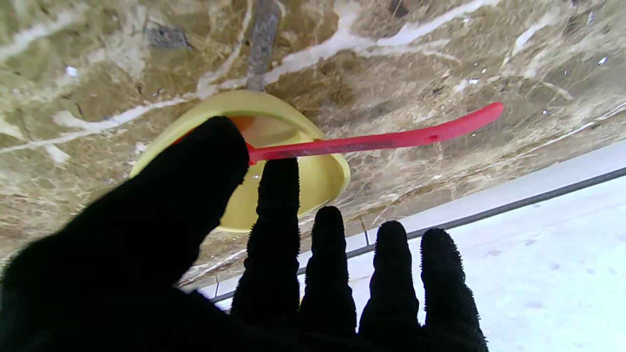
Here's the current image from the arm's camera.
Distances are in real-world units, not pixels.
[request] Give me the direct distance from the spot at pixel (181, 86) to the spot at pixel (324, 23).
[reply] 74 mm
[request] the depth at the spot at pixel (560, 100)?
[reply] 200 mm
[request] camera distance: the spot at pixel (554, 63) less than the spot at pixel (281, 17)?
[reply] no
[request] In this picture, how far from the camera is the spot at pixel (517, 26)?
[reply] 140 mm
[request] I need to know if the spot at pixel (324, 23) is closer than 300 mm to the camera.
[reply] yes
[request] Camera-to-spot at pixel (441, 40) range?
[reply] 137 mm
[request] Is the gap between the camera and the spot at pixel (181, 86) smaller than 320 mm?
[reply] yes
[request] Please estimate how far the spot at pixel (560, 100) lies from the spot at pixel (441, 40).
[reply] 136 mm
